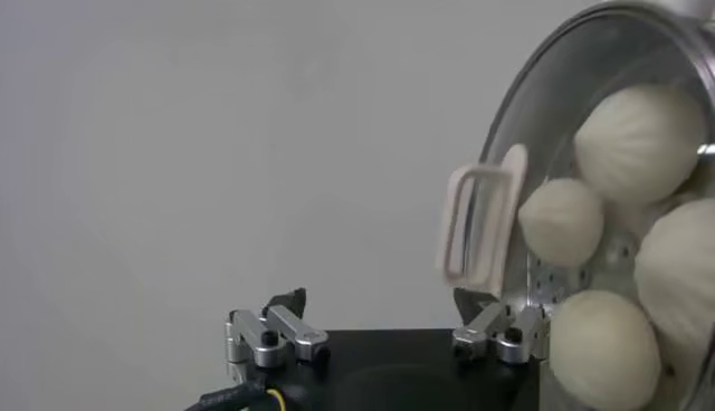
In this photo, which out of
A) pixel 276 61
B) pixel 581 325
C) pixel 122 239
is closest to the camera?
pixel 581 325

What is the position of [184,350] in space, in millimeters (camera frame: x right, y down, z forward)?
(-281, 225, 582)

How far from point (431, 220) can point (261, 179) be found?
0.26 meters

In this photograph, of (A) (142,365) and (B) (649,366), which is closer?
(B) (649,366)

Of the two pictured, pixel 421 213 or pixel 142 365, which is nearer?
pixel 421 213

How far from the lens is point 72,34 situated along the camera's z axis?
1.724 feet

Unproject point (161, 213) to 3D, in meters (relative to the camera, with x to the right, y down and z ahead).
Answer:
(-0.304, 0.008, 0.555)

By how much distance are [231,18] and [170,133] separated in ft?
0.62

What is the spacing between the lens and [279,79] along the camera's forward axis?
526 millimetres

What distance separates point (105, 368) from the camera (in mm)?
589

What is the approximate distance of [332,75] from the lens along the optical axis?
523 millimetres

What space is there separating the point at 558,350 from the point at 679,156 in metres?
0.14

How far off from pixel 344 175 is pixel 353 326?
0.23 m

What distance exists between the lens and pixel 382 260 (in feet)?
1.83

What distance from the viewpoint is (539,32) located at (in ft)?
1.68

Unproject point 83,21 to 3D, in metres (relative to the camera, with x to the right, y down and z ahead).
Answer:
(-0.400, -0.269, 0.523)

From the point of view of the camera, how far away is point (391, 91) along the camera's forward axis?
52.4 cm

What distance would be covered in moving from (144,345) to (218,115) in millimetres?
384

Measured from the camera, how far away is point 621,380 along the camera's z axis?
0.713 feet

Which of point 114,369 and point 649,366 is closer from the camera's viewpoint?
point 649,366

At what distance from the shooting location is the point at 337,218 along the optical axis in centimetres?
54.9

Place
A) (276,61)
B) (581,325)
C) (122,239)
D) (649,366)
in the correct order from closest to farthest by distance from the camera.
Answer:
(649,366) → (581,325) → (276,61) → (122,239)

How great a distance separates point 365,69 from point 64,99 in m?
0.45
